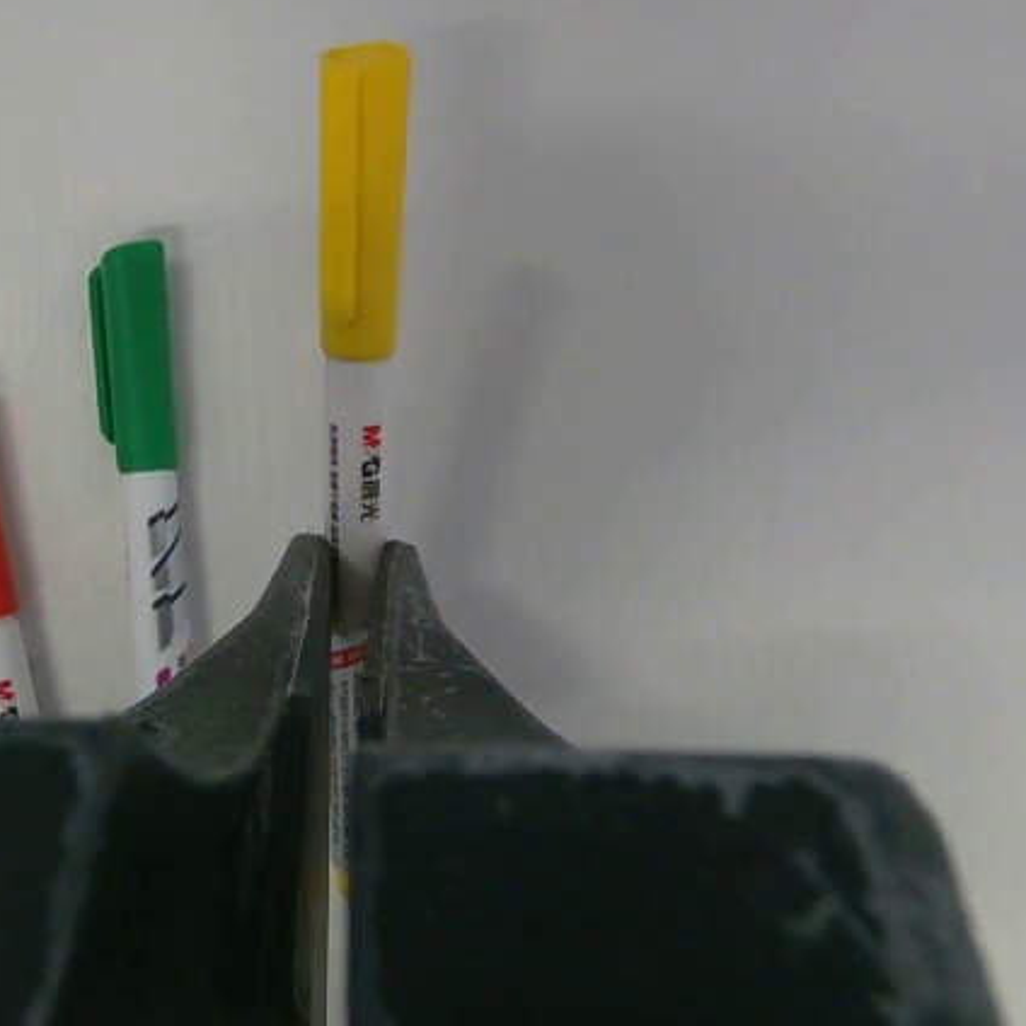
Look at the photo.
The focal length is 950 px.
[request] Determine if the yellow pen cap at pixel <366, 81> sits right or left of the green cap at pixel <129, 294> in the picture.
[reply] right
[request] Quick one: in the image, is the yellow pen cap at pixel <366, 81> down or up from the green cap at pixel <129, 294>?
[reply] up
